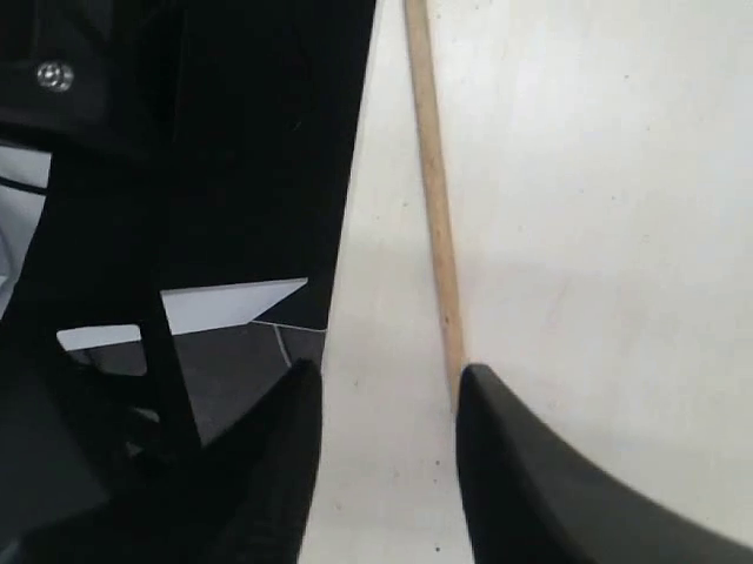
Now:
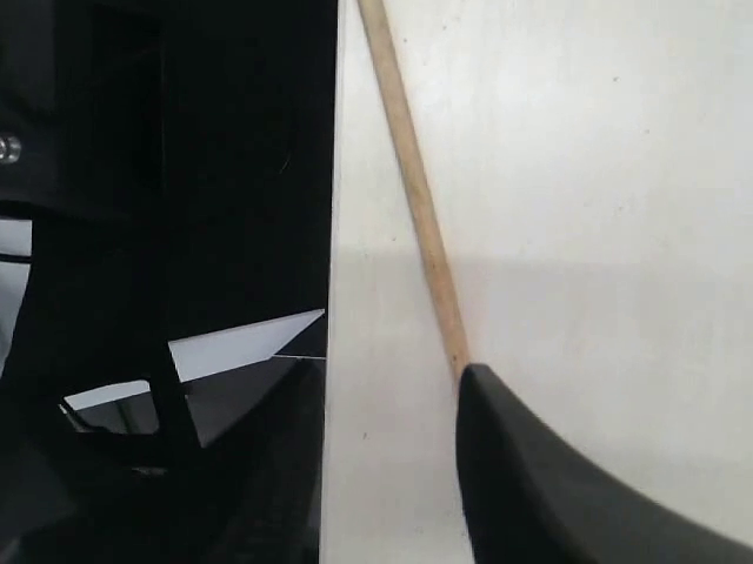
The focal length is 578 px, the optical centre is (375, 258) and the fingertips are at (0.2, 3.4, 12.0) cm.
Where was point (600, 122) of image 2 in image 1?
[606, 117]
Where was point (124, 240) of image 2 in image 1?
[132, 184]
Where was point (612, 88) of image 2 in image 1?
[621, 85]
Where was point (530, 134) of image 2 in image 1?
[541, 121]
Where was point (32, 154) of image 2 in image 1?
[80, 85]
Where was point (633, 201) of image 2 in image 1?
[629, 199]
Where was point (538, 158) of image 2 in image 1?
[546, 145]
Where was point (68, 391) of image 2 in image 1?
[66, 325]
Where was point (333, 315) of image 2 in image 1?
[337, 294]
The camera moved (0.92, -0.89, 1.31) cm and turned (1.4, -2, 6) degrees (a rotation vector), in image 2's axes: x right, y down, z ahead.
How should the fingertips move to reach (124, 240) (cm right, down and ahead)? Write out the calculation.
In image 1: (132, 184)
Lens distortion: small
Corrected for the turn = (132, 184) rotated by (-1.4, 2, -6) degrees = (150, 224)
Parallax in x = 150 - 124 = 26 px
Pixels from centre = 150 - 375 = -225 px
Depth = (focal length * move right - pixels from centre * move ahead) / parallax = (578 * 0.92 - (-225) * 1.31) / 26 = (531.76 - (-294.75)) / 26 = 826.51 / 26 = 31.8 cm
Right of the camera = (x - centre x) * depth / focal length = (124 - 375) * 31.8 / 578 = -13.8 cm
Down from the camera = (y - centre y) * depth / focal length = (240 - 258) * 31.8 / 578 = -1.0 cm
From the fingertips = (right, down, depth) - fingertips = (-13.8, -1.0, 31.8) - (0.2, 3.4, 12.0) = (-14.0, -4.4, 19.8) cm
If I closed now, would that point be between the fingertips? no
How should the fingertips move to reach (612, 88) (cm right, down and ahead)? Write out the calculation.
In image 1: (621, 85)
Lens distortion: small
Corrected for the turn = (621, 85) rotated by (-1.4, 2, -6) degrees = (624, 72)
Parallax in y = 72 - 88 = -16 px
Pixels from centre = 72 - 258 = -186 px
Depth = (focal length * move down - pixels from centre * move ahead) / parallax = (578 * (-0.89) - (-186) * 1.31) / (-16) = (-514.42 - (-243.66)) / (-16) = -270.76 / (-16) = 16.9 cm
Right of the camera = (x - centre x) * depth / focal length = (612 - 375) * 16.9 / 578 = 6.9 cm
Down from the camera = (y - centre y) * depth / focal length = (88 - 258) * 16.9 / 578 = -5.0 cm
From the fingertips = (right, down, depth) - fingertips = (6.9, -5.0, 16.9) - (0.2, 3.4, 12.0) = (6.7, -8.4, 4.9) cm
If I closed now, would that point be between the fingertips? no
